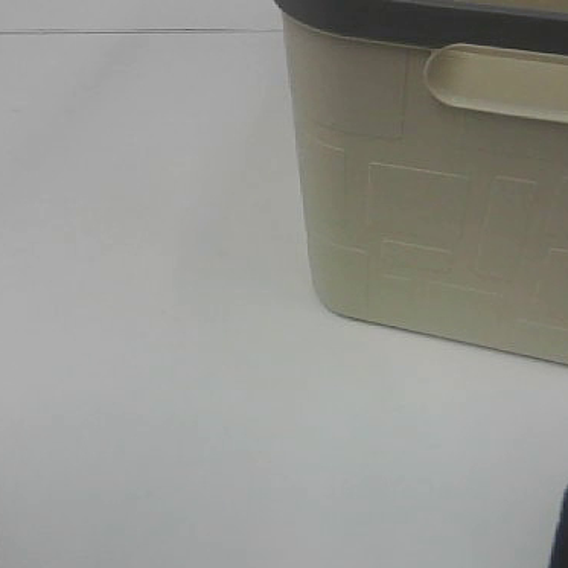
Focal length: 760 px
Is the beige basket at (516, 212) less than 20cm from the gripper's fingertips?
no
